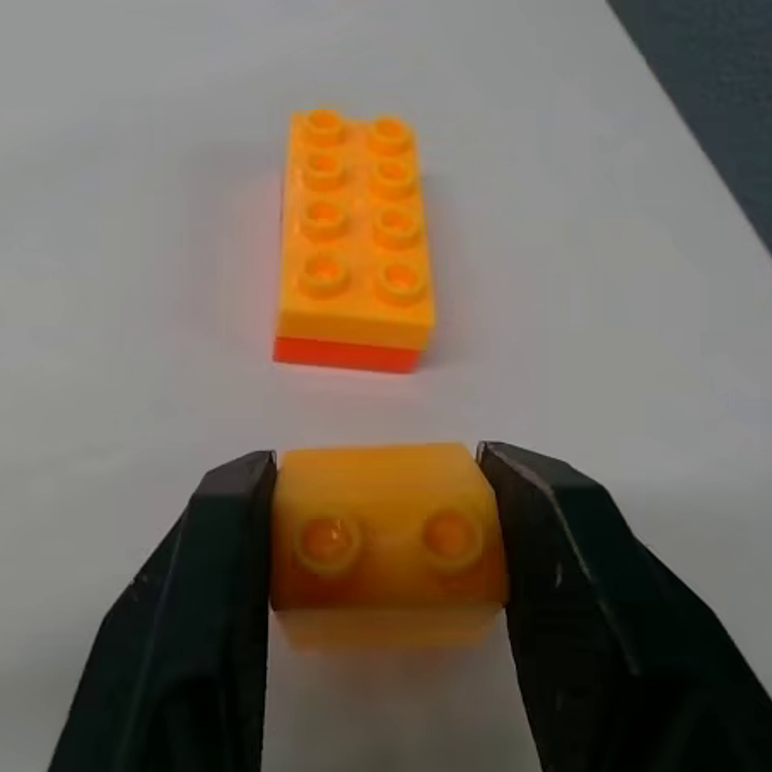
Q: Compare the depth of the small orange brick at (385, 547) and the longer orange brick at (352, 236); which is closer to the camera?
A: the small orange brick
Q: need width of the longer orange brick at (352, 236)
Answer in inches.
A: Close to 1.3 inches.
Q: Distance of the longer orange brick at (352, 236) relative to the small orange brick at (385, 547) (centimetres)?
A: About 8.3 centimetres apart.
